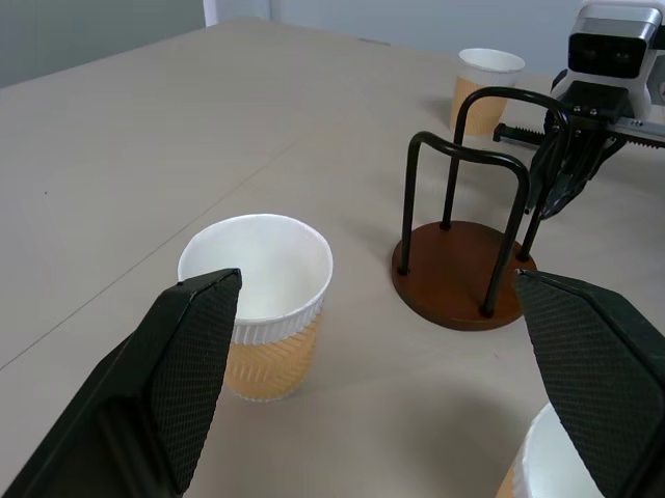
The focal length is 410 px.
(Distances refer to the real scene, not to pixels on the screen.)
Q: Judging from the image, how far is the spot at pixel (x=270, y=150) from the spot at pixel (x=101, y=301)? A rough figure will do.
A: 23 centimeters or so.
Q: please estimate depth for the spot at pixel (x=241, y=354)
A rough figure will do.
A: I'd say 18 centimeters.
Q: Tell me the distance between the camera and the spot at pixel (x=270, y=150). A rough figure will do.
A: I'd say 43 centimeters.
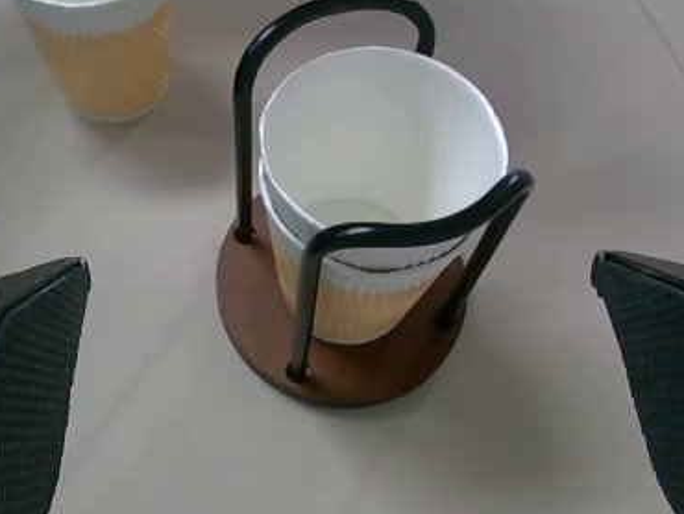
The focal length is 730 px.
Q: Judging from the image, how far is the spot at pixel (x=128, y=246) from the spot at pixel (x=509, y=407)? A rough figure will do.
A: 18 centimeters or so.
Q: please estimate depth for the spot at pixel (x=128, y=246)
A rough figure will do.
A: I'd say 32 centimeters.
Q: Tell me the distance between the camera and the spot at pixel (x=372, y=465). A rough figure will do.
A: I'd say 29 centimeters.
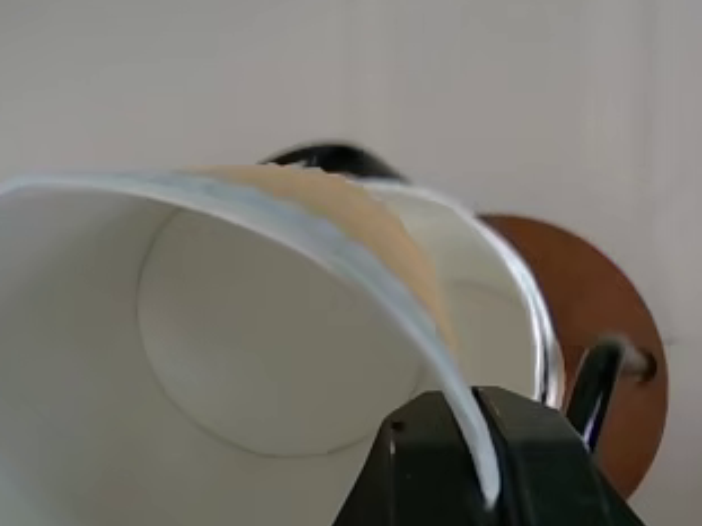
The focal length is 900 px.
Q: Judging from the image, how far is the spot at pixel (x=635, y=195) from the spot at pixel (x=599, y=242)? A rough figure will do.
A: 2 centimeters or so.
Q: please estimate depth for the spot at pixel (x=689, y=371)
A rough figure will do.
A: I'd say 27 centimeters.
Q: Tell me the distance between the camera and the spot at pixel (x=427, y=522). A rough figure will do.
A: I'd say 7 centimeters.
